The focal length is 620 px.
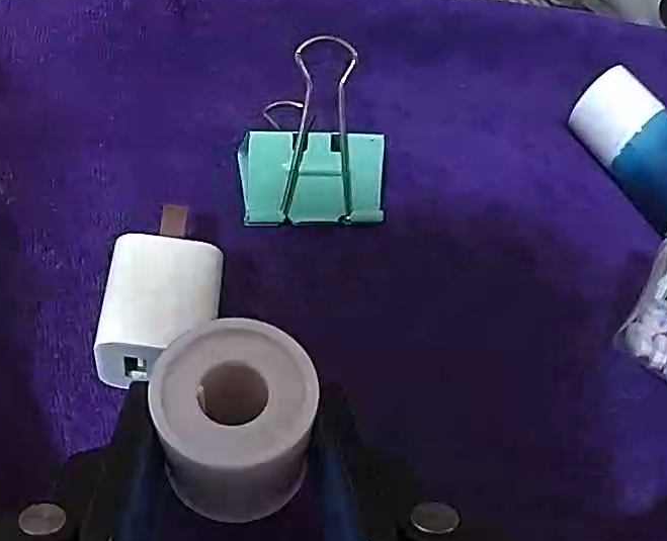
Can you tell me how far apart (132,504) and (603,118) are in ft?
0.701

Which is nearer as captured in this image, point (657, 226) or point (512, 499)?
point (512, 499)

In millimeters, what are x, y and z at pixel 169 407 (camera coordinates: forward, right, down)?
(100, -27, 23)

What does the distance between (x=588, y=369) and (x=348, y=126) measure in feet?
0.370

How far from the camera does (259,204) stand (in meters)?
0.174

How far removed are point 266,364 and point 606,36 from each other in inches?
9.10

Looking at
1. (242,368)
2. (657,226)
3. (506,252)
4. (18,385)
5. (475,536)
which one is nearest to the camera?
(475,536)

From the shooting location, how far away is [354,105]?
215 millimetres

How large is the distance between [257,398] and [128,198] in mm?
86

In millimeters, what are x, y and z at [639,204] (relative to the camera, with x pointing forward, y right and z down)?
(223, 121, -24)

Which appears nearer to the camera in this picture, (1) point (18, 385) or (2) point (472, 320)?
(1) point (18, 385)

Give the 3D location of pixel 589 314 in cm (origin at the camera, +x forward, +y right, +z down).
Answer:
(19.4, 8.6, 1.5)

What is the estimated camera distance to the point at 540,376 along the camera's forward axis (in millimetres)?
176

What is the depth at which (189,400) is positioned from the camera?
102 mm

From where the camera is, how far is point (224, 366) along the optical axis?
0.354ft

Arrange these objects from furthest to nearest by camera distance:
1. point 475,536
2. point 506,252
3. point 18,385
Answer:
point 506,252
point 18,385
point 475,536

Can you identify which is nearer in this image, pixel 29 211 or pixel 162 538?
pixel 162 538

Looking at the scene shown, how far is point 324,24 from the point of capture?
20.4cm

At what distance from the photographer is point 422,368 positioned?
0.168 meters

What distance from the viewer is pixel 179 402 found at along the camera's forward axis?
0.332ft

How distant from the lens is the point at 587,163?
0.769ft

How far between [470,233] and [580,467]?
0.082 meters

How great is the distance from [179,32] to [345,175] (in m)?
0.070
